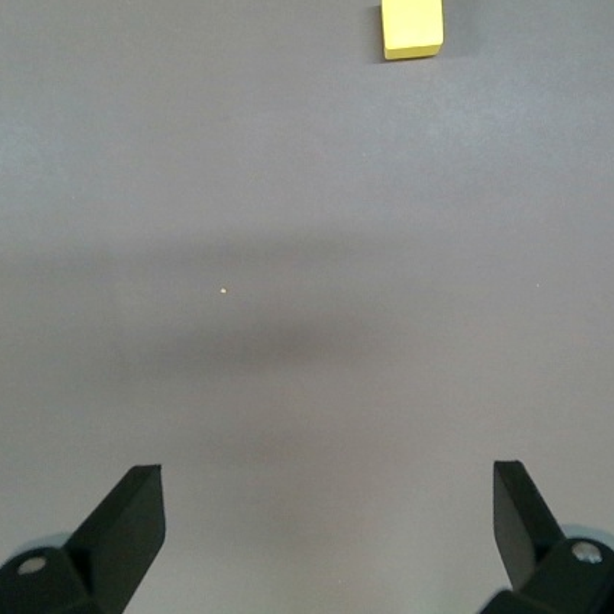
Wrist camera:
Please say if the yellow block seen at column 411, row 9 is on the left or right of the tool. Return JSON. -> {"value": "right"}
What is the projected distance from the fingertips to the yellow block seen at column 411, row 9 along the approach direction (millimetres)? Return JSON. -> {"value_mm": 331}
